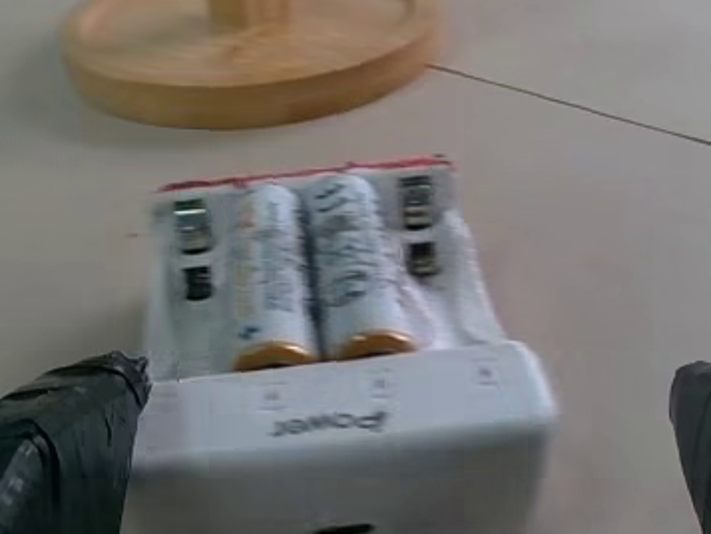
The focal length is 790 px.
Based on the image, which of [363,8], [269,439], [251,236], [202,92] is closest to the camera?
[269,439]

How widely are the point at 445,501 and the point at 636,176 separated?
0.398 feet

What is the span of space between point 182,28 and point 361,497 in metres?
0.198

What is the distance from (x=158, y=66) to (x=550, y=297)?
0.465ft

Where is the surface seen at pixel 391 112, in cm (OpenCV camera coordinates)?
(1.0, -4.5, 23.6)

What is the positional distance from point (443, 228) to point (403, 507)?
0.060 meters

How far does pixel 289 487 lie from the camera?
109 mm

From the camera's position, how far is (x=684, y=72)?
0.834 ft

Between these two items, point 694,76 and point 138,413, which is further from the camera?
point 694,76

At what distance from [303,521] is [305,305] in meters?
0.037

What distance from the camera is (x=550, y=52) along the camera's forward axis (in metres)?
0.268

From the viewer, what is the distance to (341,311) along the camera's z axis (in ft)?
0.425

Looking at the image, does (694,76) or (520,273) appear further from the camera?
(694,76)

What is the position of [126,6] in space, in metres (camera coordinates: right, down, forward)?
(-0.082, -0.092, 0.283)

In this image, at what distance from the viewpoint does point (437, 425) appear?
0.109 meters

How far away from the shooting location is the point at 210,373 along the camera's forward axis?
5.05 inches

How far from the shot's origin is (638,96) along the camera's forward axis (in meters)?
0.240

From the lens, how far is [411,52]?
0.250 meters

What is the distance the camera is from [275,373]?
11.7cm

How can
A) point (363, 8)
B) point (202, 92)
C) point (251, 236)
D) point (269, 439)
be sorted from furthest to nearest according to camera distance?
point (363, 8), point (202, 92), point (251, 236), point (269, 439)

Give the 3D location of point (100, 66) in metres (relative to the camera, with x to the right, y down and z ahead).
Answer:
(-0.078, -0.061, 0.242)

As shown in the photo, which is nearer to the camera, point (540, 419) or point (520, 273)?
point (540, 419)
